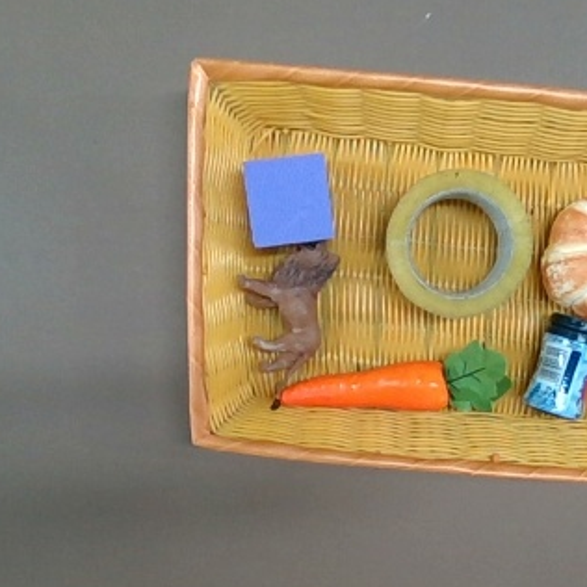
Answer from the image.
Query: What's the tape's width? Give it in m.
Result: roughly 0.11 metres
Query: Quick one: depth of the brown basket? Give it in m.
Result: roughly 0.56 metres
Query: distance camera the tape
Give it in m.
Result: roughly 0.53 metres
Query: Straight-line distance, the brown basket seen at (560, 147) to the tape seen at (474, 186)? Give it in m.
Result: roughly 0.08 metres
